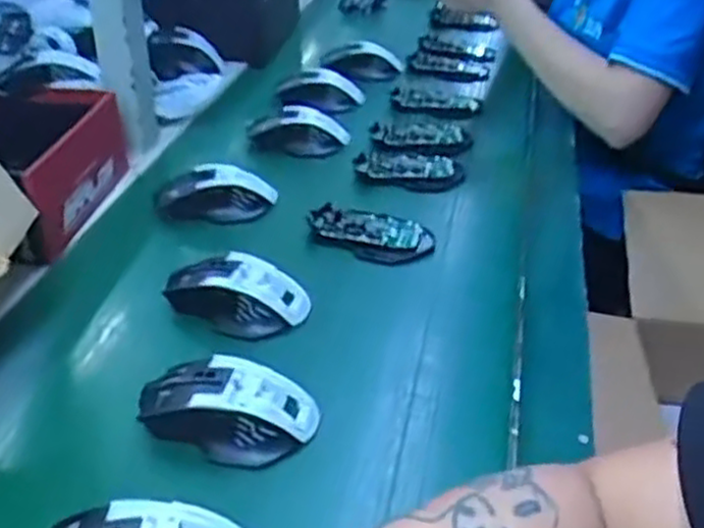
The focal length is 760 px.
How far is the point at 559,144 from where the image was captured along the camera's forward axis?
907mm

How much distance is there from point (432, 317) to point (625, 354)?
0.338 meters

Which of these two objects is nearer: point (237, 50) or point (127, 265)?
point (127, 265)

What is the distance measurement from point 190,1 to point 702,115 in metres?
0.749

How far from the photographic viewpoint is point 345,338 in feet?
1.955

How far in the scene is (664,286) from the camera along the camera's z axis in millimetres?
943

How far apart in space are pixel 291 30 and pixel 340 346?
0.730m

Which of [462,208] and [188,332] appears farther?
[462,208]

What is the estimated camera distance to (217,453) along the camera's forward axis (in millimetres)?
486

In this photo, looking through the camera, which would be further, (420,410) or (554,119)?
(554,119)

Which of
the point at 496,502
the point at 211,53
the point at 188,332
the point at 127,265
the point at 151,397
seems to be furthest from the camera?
the point at 211,53

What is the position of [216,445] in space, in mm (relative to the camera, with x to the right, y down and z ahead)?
(-86, 115, 486)

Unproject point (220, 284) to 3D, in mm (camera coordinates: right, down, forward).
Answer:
(-100, 16, 588)

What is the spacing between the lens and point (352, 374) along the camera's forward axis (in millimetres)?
571

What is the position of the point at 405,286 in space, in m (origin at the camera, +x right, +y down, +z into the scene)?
(0.046, 0.019, 0.643)

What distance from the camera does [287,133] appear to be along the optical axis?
0.844 meters

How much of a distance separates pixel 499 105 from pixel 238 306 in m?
0.472

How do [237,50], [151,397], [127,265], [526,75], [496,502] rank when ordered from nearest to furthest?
[496,502] < [151,397] < [127,265] < [526,75] < [237,50]

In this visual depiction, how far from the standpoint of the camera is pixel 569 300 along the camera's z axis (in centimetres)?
69.7

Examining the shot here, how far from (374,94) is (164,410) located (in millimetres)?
595

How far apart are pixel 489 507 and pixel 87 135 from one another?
53.5 cm

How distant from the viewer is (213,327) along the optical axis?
59.2 cm

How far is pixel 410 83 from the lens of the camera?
3.330ft
